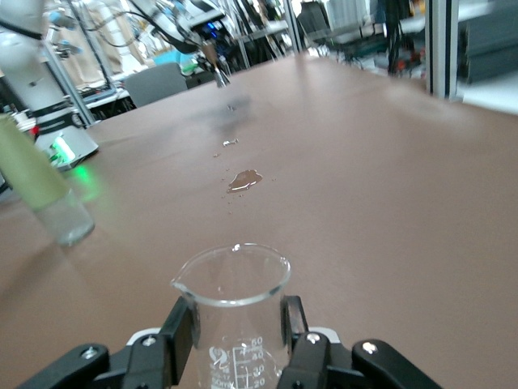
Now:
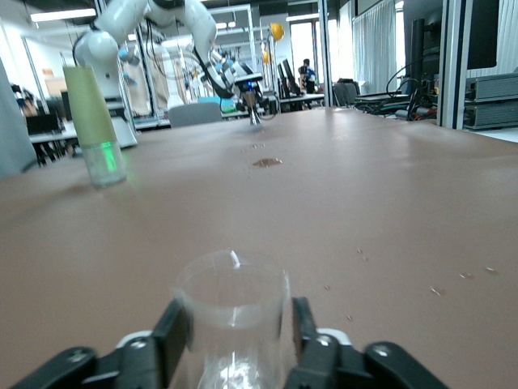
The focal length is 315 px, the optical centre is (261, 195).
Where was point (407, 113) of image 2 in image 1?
[388, 63]
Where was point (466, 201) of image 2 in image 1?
[488, 255]
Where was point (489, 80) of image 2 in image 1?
[481, 25]
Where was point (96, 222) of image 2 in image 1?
[70, 326]
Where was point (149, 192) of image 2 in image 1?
[122, 253]
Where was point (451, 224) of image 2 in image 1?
[479, 312]
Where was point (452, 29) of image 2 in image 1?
out of view
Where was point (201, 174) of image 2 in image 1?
[175, 209]
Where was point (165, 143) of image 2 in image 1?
[129, 142]
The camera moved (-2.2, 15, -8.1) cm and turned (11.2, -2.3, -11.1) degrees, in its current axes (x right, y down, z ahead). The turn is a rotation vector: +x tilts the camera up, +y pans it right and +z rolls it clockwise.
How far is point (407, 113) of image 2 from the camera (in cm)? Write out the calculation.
Same point in image 1: (388, 63)
Lens distortion: small
Corrected for the turn = (388, 63) rotated by (-11.2, 2.3, 11.1) degrees = (412, 155)
Shift in y = 155 − 113 = 42 px
Pixels from centre = 155 − 195 = -40 px
Depth = (focal length × move down − pixels from centre × move ahead) ÷ shift = (315 × 15 − (-40) × (-8.1)) ÷ 42 = (4725 − 324) ÷ 42 = 4401 ÷ 42 = 104.8 cm
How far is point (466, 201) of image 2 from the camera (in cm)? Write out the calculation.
Same point in image 1: (488, 255)
Lens distortion: small
Corrected for the turn = (488, 255) rotated by (-11.2, 2.3, 11.1) degrees = (502, 375)
Shift in y = 375 − 201 = 174 px
Pixels from centre = 375 − 195 = 180 px
Depth = (focal length × move down − pixels from centre × move ahead) ÷ shift = (315 × 15 − 180 × (-8.1)) ÷ 174 = (4725 − (-1458)) ÷ 174 = 6183 ÷ 174 = 35.5 cm
